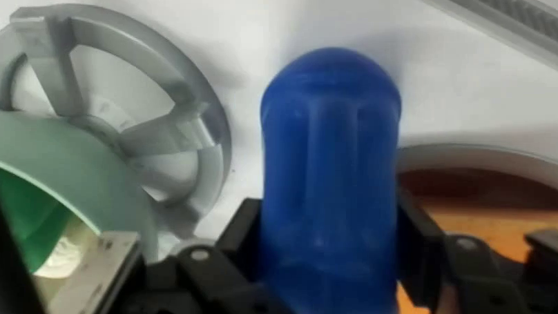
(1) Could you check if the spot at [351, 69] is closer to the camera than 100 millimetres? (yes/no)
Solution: No
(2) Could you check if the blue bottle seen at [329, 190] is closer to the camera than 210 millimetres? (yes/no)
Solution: Yes
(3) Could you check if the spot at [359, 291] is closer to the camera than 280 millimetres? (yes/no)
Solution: Yes
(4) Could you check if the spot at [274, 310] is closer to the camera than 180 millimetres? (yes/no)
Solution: Yes
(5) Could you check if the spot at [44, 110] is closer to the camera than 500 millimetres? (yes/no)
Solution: Yes
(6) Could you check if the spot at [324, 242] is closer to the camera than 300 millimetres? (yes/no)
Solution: Yes
